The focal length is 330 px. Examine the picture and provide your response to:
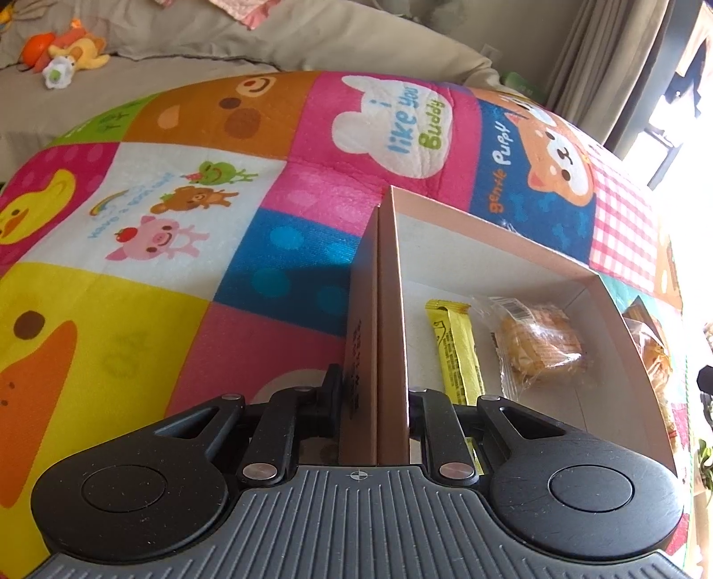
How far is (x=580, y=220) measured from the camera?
365 millimetres

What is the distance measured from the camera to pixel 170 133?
0.918 ft

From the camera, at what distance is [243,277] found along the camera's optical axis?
0.636 ft

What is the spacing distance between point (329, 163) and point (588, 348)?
0.29 metres

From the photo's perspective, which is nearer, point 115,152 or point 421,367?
point 421,367

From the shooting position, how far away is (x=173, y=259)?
18.7 cm

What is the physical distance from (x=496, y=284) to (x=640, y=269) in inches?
15.53

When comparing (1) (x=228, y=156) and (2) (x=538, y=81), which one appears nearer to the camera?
(1) (x=228, y=156)

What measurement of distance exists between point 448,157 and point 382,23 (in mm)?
755

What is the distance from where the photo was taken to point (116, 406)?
118 mm

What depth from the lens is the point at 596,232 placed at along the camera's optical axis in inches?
14.58

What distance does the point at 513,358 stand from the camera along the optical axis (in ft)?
0.66

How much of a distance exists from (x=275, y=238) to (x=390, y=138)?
183 millimetres

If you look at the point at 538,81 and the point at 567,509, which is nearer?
the point at 567,509

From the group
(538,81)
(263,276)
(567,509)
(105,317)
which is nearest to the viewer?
(567,509)

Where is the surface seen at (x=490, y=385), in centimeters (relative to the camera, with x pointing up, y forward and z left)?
(-5.7, 19.1, -8.3)

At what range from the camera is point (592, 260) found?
1.222 feet

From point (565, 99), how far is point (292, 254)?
963 millimetres

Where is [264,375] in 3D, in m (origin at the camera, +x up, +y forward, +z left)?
(-0.040, 0.158, 0.046)

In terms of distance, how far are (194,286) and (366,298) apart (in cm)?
10.3

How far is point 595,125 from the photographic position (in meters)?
0.64

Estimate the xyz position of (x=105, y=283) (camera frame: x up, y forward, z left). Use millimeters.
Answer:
(6, 160, 153)

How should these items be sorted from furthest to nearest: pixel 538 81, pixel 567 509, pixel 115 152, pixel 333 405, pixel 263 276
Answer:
1. pixel 538 81
2. pixel 115 152
3. pixel 263 276
4. pixel 333 405
5. pixel 567 509
